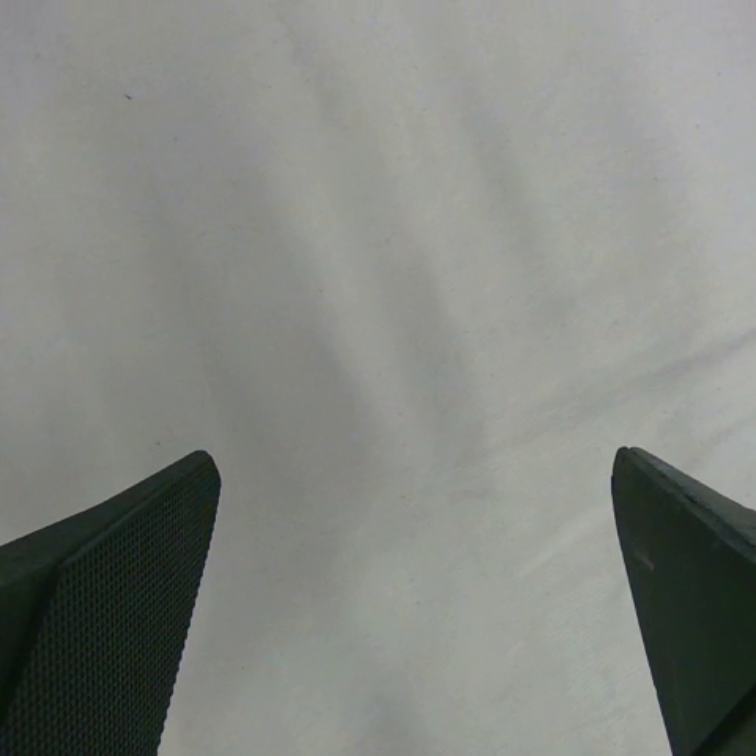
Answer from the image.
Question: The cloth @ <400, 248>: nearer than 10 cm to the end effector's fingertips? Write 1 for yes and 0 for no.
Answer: 0

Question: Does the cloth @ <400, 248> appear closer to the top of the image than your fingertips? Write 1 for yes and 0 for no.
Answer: 1

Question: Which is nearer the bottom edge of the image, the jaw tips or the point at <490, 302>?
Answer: the jaw tips

